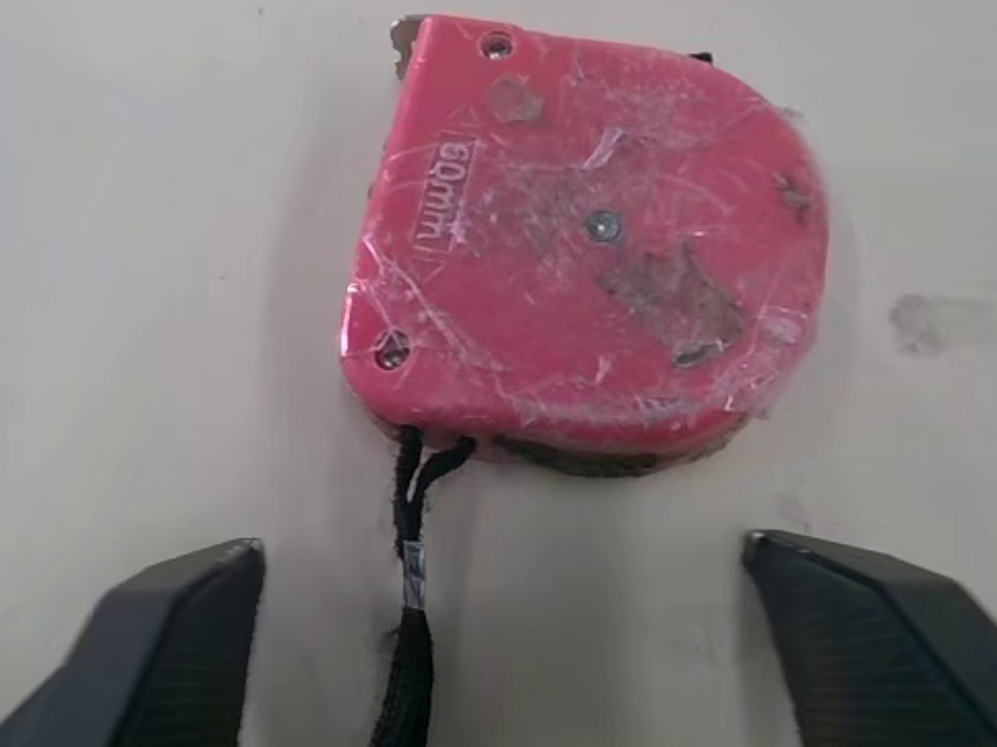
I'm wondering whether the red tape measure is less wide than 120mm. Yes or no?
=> Yes.
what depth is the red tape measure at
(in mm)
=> 103
